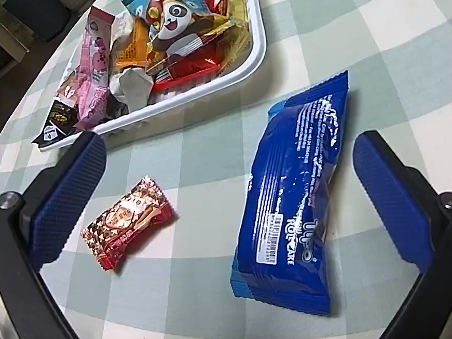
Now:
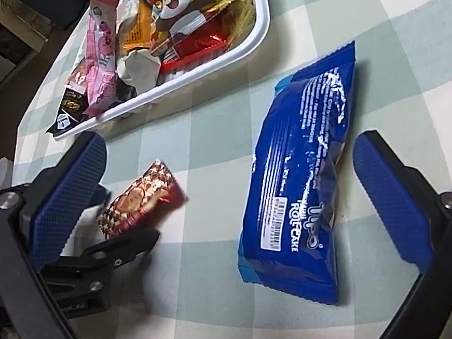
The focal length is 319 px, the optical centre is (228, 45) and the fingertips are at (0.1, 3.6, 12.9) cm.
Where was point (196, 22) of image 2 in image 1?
[192, 45]
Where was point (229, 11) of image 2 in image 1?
[225, 36]
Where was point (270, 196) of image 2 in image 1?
[266, 213]
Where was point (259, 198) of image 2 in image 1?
[255, 214]
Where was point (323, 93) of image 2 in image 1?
[317, 118]
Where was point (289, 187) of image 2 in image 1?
[285, 205]
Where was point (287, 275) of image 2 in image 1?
[281, 288]
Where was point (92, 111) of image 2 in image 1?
[83, 125]
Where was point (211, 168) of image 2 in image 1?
[202, 187]
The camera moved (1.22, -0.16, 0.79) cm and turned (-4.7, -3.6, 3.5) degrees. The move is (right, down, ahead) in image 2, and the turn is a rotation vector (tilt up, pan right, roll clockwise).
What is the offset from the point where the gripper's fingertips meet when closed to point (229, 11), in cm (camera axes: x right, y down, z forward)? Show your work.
Same point in image 1: (225, 36)
Lens distortion: small
With the camera's turn undone = (225, 36) rotated by (4.7, 3.6, -3.5) degrees = (244, 9)
Disparity in x = 244 - 229 = 15 px
Pixels from centre = 244 - 228 = 16 px
Depth = (focal length * move right - pixels from centre * move ahead) / disparity = (319 * 1.22 - 16 * 0.79) / 15 = (389.18 - 12.64) / 15 = 376.54 / 15 = 25.1 cm
Right of the camera = (x - centre x) * depth / focal length = (229 - 228) * 25.1 / 319 = 0.1 cm
Down from the camera = (y - centre y) * depth / focal length = (11 - 45) * 25.1 / 319 = -2.7 cm
From the fingertips = (right, down, depth) - fingertips = (0.1, -2.7, 25.1) - (0.1, 3.6, 12.9) = (0.0, -6.3, 12.2) cm
If I closed now, would that point be between the fingertips? no
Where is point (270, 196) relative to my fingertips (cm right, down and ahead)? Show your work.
Same point in image 1: (266, 213)
Lens distortion: too large to triangulate
Depth: about 12.8 cm
Right of the camera: about 1.8 cm
Down from the camera: about 6.7 cm
From the fingertips = (right, down, depth) - fingertips = (1.8, 6.7, 12.8) - (0.1, 3.6, 12.9) = (1.7, 3.1, -0.1) cm
If I closed now, would that point be between the fingertips? no
